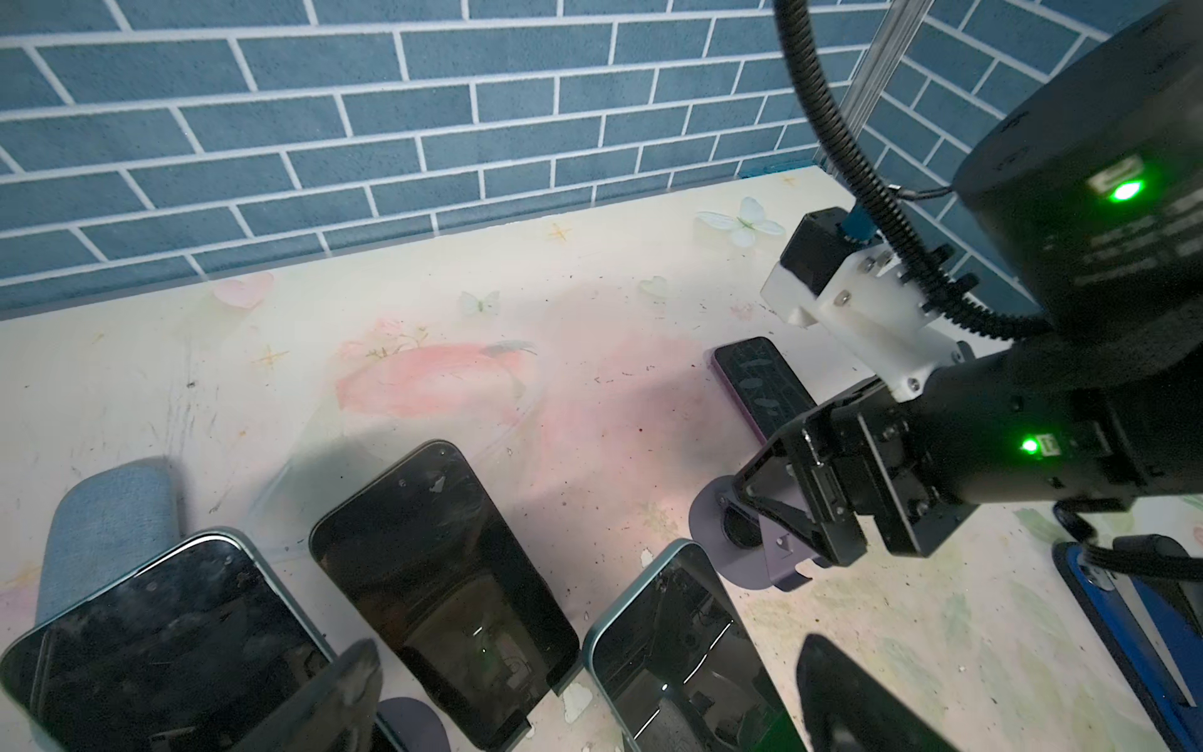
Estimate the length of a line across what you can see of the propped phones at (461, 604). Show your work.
Physical size ≈ 14.4 cm
Edge pixels: (370, 483), (536, 704)
Apparent size = √((536 − 370)² + (704 − 483)²) = 276 px
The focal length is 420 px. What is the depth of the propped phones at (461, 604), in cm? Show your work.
Depth = focal length × physical size / apparent size = 420 × 14.4 / 276 = 21.9 cm
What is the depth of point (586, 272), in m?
0.484
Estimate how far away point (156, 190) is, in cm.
38.4
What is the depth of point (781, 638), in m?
0.301
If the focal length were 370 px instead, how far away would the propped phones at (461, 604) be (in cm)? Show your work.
Depth = focal length × physical size / apparent size = 370 × 14.4 / 276 = 19.3 cm
